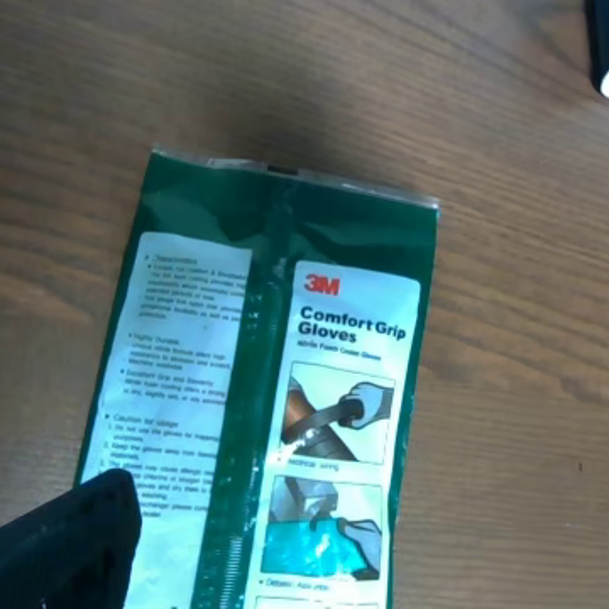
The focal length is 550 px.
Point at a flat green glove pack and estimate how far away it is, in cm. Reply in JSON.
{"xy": [261, 389], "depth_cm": 23.2}
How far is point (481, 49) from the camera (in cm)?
34.3
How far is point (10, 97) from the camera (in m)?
0.241
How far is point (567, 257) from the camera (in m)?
0.333
